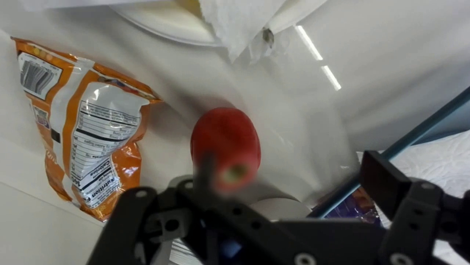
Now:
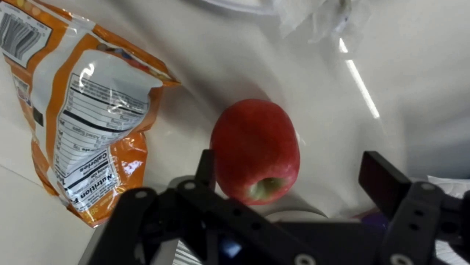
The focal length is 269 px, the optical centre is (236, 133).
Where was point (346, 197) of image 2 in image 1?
[311, 181]
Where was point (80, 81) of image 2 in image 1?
[87, 105]
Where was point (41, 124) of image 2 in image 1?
[58, 141]
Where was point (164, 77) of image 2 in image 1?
[150, 97]
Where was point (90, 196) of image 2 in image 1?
[99, 196]
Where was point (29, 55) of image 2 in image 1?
[46, 90]
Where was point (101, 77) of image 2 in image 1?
[103, 101]
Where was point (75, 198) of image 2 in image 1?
[88, 197]
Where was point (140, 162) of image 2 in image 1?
[136, 167]
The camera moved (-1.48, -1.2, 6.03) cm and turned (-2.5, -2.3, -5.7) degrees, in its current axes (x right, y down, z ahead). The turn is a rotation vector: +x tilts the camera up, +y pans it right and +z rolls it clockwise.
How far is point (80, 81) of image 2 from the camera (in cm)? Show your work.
In image 1: (87, 105)
Lens distortion: small
Without the rotation = (87, 105) rotated by (2.5, 2.3, 5.7) degrees = (104, 80)
Parallax in x = 104 - 80 = 24 px
Pixels from centre = 104 - 236 = -132 px
Depth = (focal length · move right - pixels from centre · move ahead) / parallax = (269 · (-1.48) - (-132) · 6.03) / 24 = (-398.12 - (-795.96)) / 24 = 397.84 / 24 = 16.6 cm
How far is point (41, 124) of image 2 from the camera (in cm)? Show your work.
In image 1: (58, 141)
Lens distortion: small
Without the rotation = (58, 141) rotated by (2.5, 2.3, 5.7) degrees = (74, 112)
Parallax in x = 74 - 41 = 33 px
Pixels from centre = 74 - 236 = -162 px
Depth = (focal length · move right - pixels from centre · move ahead) / parallax = (269 · (-1.48) - (-162) · 6.03) / 33 = (-398.12 - (-976.86)) / 33 = 578.74 / 33 = 17.5 cm
